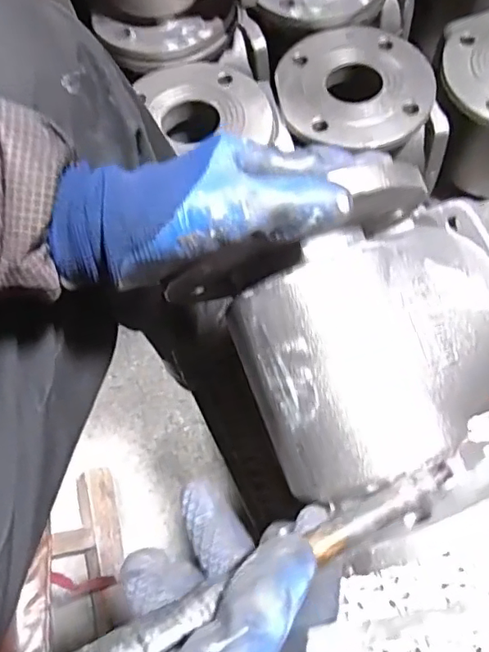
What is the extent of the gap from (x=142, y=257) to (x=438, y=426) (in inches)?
7.29

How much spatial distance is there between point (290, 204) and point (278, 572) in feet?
0.532

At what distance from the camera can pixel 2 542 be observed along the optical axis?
0.343 meters

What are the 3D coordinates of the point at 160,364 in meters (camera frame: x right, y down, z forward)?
(-0.108, 0.051, 0.727)

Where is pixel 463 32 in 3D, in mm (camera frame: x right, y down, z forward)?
(253, -339, 631)

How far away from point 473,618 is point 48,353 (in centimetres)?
36.3

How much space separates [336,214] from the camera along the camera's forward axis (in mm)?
269

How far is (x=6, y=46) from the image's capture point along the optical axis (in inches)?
12.34

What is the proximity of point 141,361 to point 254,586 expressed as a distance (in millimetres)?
539

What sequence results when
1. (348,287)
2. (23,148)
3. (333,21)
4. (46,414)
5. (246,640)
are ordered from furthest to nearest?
(333,21)
(46,414)
(348,287)
(23,148)
(246,640)

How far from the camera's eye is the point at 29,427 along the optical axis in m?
0.356

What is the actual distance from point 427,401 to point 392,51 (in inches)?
19.28

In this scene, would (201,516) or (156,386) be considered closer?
(201,516)

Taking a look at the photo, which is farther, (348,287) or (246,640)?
(348,287)

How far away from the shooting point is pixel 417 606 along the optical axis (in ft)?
1.338

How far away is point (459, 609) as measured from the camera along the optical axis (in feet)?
1.332

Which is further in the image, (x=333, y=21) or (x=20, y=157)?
(x=333, y=21)

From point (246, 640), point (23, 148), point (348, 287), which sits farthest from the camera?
point (348, 287)

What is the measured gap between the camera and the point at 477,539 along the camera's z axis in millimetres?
423

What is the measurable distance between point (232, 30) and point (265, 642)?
68.2cm

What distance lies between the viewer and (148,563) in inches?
8.71

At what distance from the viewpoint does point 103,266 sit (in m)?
0.283

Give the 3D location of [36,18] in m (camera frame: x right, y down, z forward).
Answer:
(-0.118, -0.175, 0.327)
